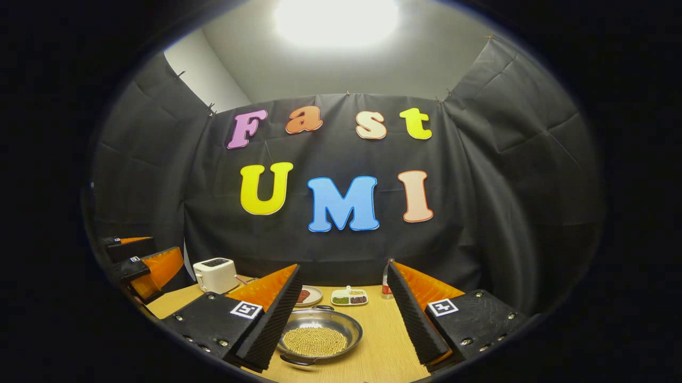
### Estimate the camera's range to pixel 270,90. Report lengths in inches.
80.6 inches

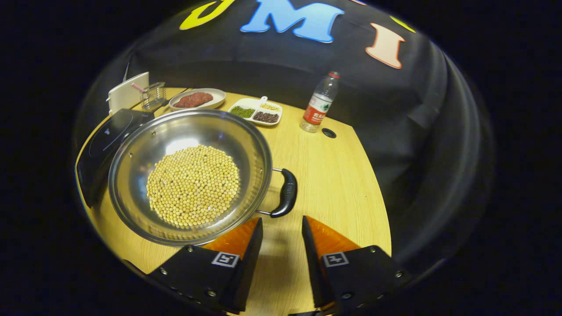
### Estimate the camera's range to pixel 233,205. Report lengths in inches.
7.5 inches

